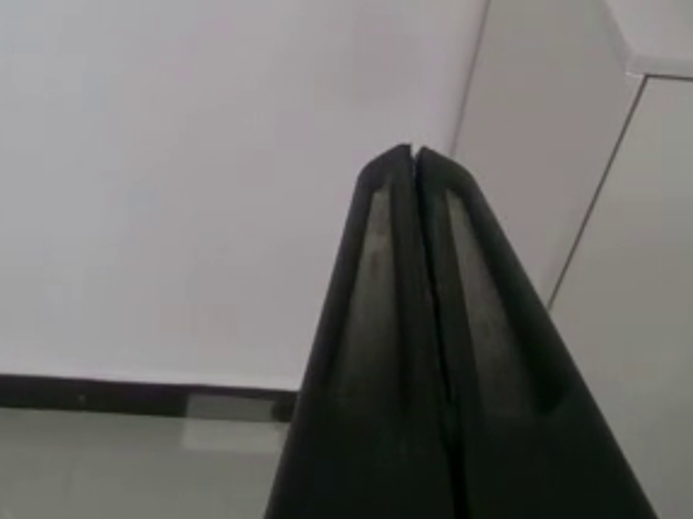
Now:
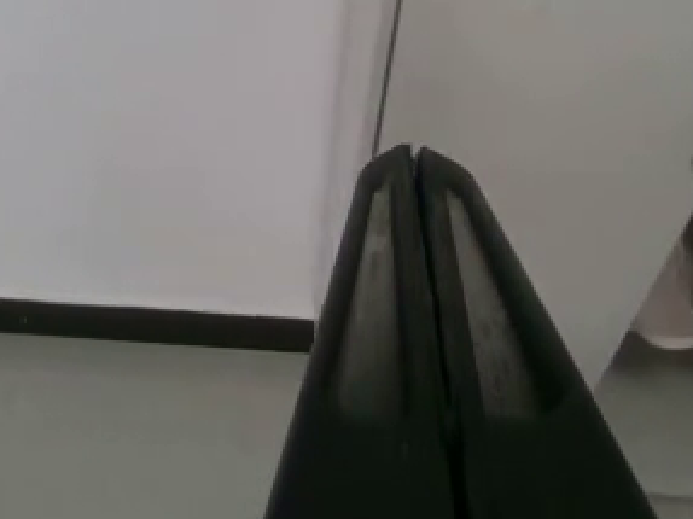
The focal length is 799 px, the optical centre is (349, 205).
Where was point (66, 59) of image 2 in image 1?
[143, 138]
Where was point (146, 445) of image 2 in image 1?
out of view
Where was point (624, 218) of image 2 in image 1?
out of view
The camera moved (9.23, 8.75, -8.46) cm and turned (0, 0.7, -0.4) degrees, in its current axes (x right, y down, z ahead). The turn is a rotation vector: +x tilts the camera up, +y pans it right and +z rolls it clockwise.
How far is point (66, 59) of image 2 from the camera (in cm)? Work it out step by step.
Match in image 1: (143, 138)
Lens distortion: small
Corrected for the turn = (143, 138) rotated by (0, -0.7, 0.4) degrees = (133, 136)
Shift in y = 136 - 59 = 77 px
Pixels from centre = 136 - 205 = -69 px
Depth = (focal length × move down - pixels from centre × move ahead) / shift = (799 × 8.75 - (-69) × (-8.46)) / 77 = (6991.25 - 583.74) / 77 = 6407.51 / 77 = 83.2 cm
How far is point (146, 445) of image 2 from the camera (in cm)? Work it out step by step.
Match in image 1: out of view, so can't triangulate
Depth by eye ≈ 103.7 cm
